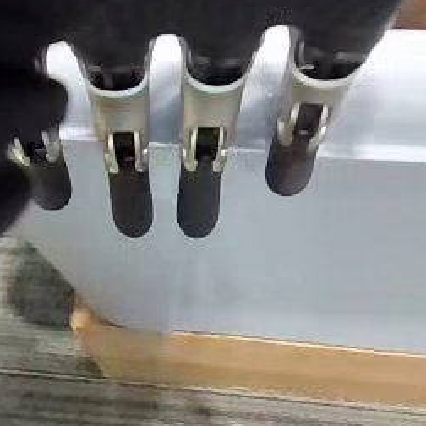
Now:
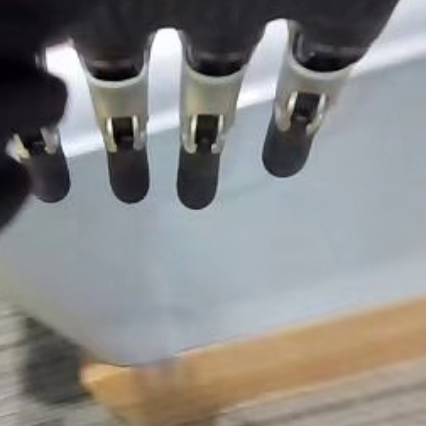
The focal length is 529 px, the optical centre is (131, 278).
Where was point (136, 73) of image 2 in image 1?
on the gripper
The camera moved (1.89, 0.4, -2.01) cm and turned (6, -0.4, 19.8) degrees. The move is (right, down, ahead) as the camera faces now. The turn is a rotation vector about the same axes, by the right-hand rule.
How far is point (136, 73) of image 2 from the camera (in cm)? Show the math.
In image 1: it moves with the camera, so can't triangulate
Estimated depth ≈ 12.7 cm
